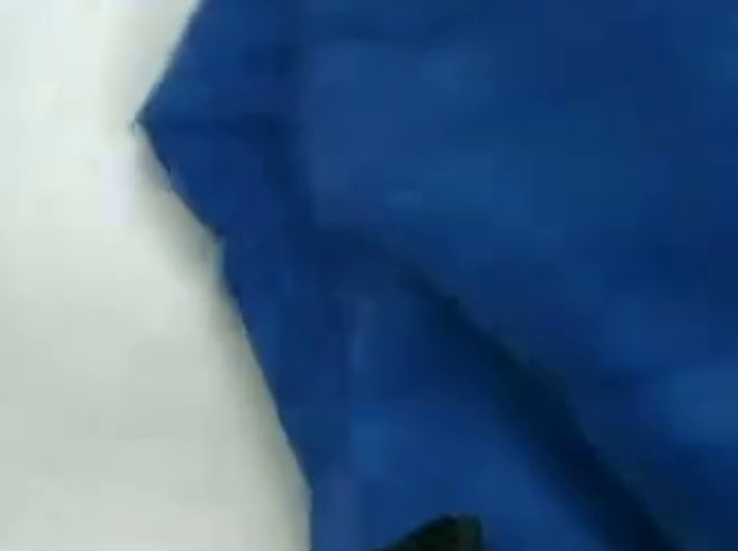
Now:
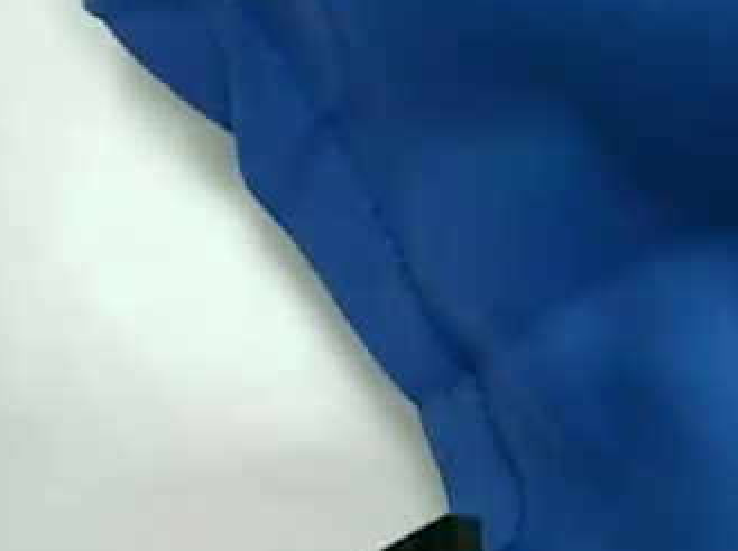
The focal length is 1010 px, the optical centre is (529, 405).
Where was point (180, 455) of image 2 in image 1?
[138, 396]
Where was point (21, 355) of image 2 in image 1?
[30, 276]
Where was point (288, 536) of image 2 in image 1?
[208, 488]
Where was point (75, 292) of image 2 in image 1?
[95, 239]
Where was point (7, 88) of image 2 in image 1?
[95, 64]
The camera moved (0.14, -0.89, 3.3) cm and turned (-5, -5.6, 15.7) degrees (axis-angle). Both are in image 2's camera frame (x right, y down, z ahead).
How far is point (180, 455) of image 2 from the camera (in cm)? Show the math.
Same point in image 1: (138, 396)
Lens distortion: small
Corrected for the turn = (138, 396) rotated by (5, 5.6, -15.7) degrees = (246, 400)
Disparity in x = 246 − 180 = 66 px
Pixels from centre = 246 − 529 = -283 px
Depth = (focal length × move right − pixels from centre × move ahead) / disparity = (1010 × 0.14 − (-283) × 3.3) / 66 = (141.4 − (-933.9)) / 66 = 1075.3 / 66 = 16.3 cm
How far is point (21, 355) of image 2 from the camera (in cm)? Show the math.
Same point in image 1: (30, 276)
Lens distortion: small
Corrected for the turn = (30, 276) rotated by (5, 5.6, -15.7) degrees = (116, 317)
Disparity in x = 116 − 21 = 95 px
Pixels from centre = 116 − 529 = -413 px
Depth = (focal length × move right − pixels from centre × move ahead) / disparity = (1010 × 0.14 − (-413) × 3.3) / 95 = (141.4 − (-1362.9)) / 95 = 1504.3 / 95 = 15.8 cm
